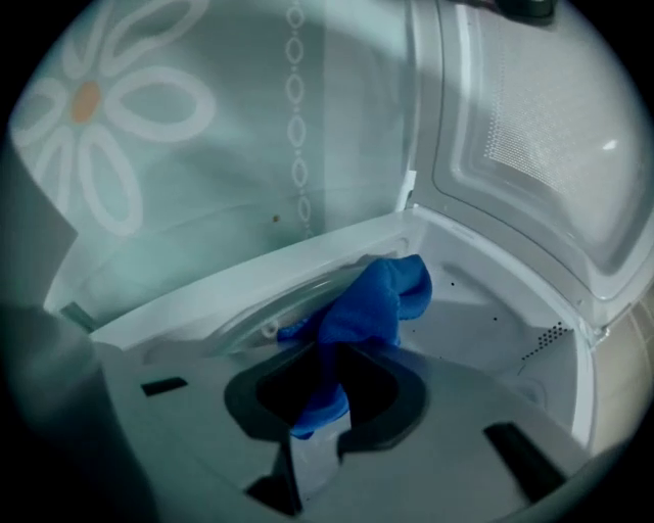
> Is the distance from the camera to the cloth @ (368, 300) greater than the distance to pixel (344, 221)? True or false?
False.
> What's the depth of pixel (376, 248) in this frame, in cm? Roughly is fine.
11 centimetres.
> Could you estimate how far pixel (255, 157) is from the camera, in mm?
74 millimetres.
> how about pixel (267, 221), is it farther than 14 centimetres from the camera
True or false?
False.
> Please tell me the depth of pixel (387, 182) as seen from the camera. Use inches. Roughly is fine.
6 inches.
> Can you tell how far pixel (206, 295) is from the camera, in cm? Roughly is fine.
7 centimetres.
